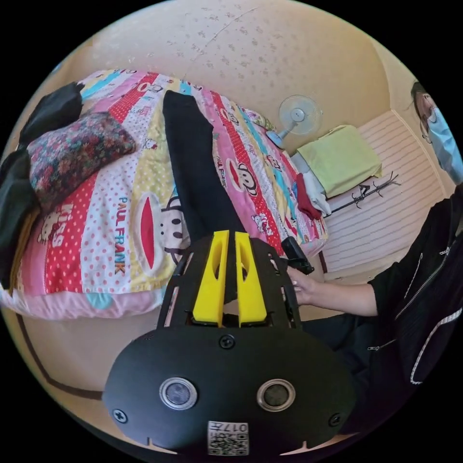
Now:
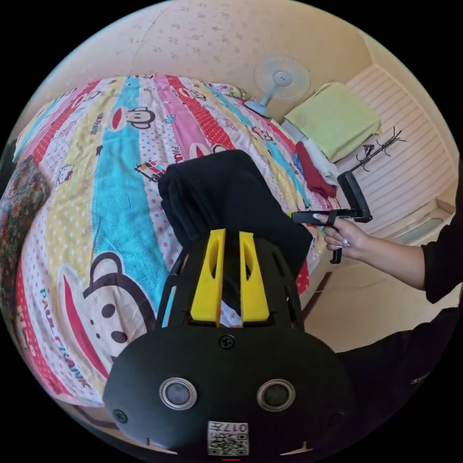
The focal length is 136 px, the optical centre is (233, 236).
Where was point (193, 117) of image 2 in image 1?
[229, 139]
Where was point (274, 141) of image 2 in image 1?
[281, 169]
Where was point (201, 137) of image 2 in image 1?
[233, 155]
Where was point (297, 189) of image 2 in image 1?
[288, 205]
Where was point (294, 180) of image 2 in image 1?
[288, 199]
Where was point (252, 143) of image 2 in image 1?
[264, 167]
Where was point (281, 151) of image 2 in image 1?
[283, 177]
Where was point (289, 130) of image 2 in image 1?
[296, 162]
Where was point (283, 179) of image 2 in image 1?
[279, 196]
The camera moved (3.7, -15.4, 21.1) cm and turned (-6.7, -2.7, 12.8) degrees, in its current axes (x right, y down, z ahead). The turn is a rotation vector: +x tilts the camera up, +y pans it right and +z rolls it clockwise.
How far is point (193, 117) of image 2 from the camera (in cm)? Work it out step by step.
Same point in image 1: (229, 139)
Lens distortion: too large to triangulate
Estimated depth ≈ 42.7 cm
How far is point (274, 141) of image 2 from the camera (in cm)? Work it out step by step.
Same point in image 1: (281, 169)
Lens distortion: too large to triangulate
Estimated depth ≈ 70.2 cm
